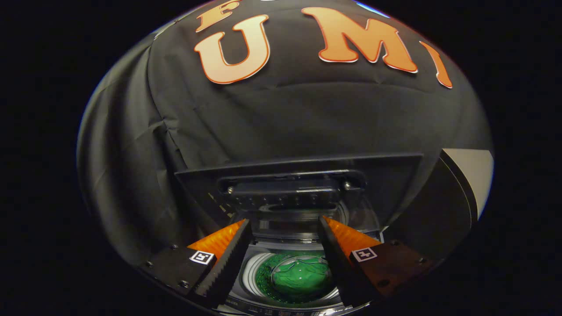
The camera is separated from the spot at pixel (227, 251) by 77 millimeters.
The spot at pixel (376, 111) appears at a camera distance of 364 millimeters.
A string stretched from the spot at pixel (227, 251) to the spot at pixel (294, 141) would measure 478 millimeters.
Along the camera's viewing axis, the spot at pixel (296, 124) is 471 millimeters out.
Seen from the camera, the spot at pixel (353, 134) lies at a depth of 443 millimeters.
